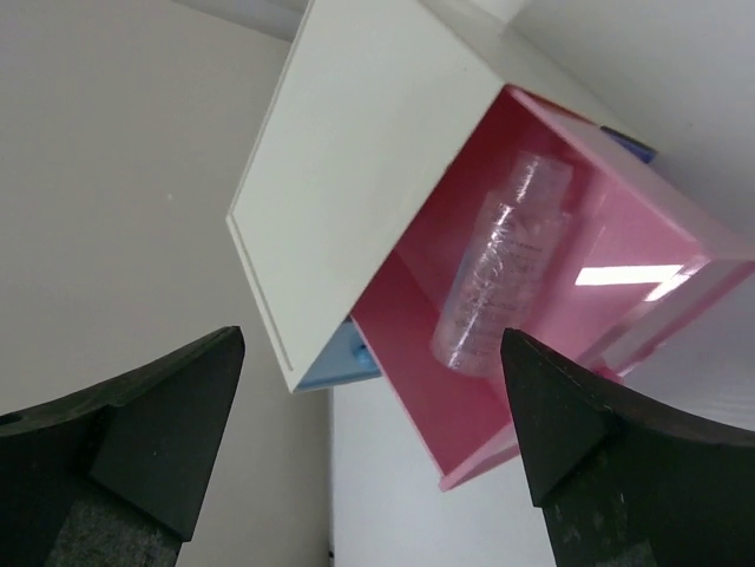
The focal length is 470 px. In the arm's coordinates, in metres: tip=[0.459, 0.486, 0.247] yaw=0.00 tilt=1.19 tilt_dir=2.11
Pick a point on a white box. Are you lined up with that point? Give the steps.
White box: pixel (354, 154)
Where the gripper would land, going straight down: (588, 328)
Error right in the picture ≈ -0.085 m
Error up in the picture ≈ 0.094 m
Picture right, in the arm's axes = (cos(yaw), sin(yaw)) = (cos(0.00), sin(0.00)) = (1.000, 0.000)
Picture up, in the arm's axes = (-sin(yaw), cos(yaw)) = (0.000, 1.000)
Move = error right × picture right + error up × picture up = -0.085 × (1.000, 0.000) + 0.094 × (0.000, 1.000) = (-0.085, 0.094) m
Target = tip + move = (0.459, 0.486) + (-0.085, 0.094) = (0.374, 0.580) m
Length of the move = √((-0.085)² + 0.094²) = 0.127 m
Lined up (within 0.02 m)? 0.127 ≥ 0.02, so no
